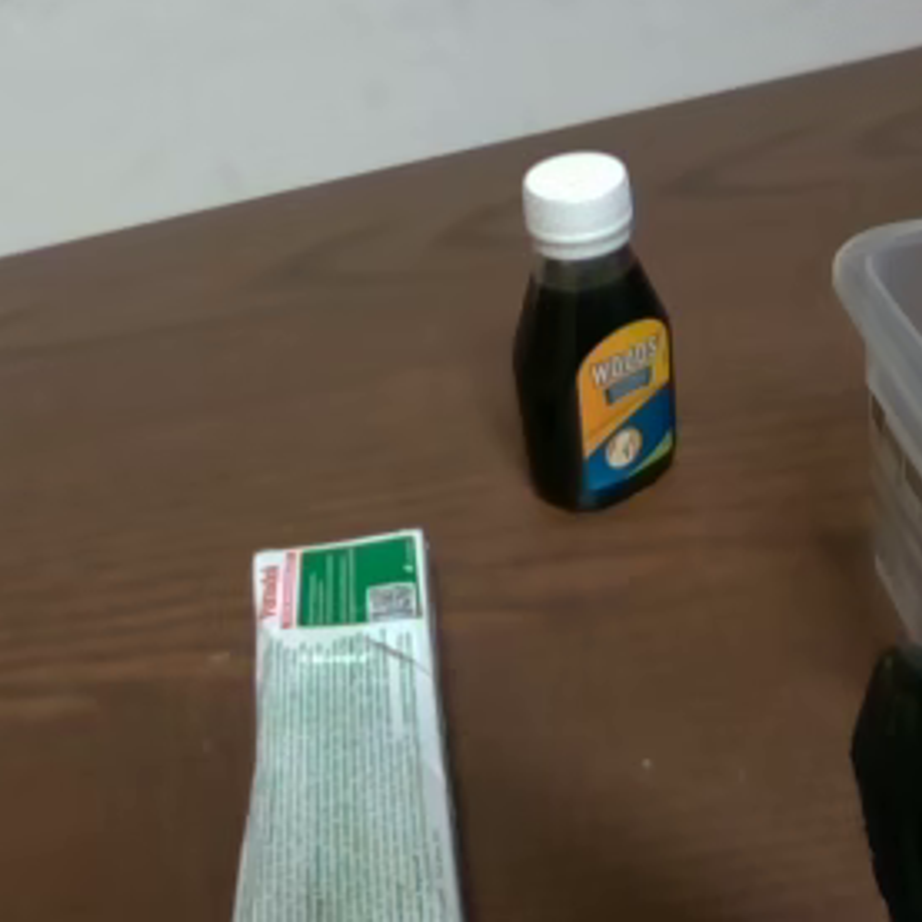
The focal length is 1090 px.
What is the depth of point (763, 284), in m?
0.44
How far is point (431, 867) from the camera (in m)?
0.23
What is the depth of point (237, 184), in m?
0.62
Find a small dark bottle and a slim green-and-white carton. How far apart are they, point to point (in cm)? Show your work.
Small dark bottle: at (597, 357), depth ≈ 31.9 cm
Slim green-and-white carton: at (351, 720), depth ≈ 26.3 cm
Offset across the image ≈ 11.4 cm
Depth offset = 31.9 - 26.3 = 5.6 cm
Distance = sqrt(offset across the image^2 + depth offset^2) = sqrt(11.4^2 + 5.6^2) = 12.7 cm
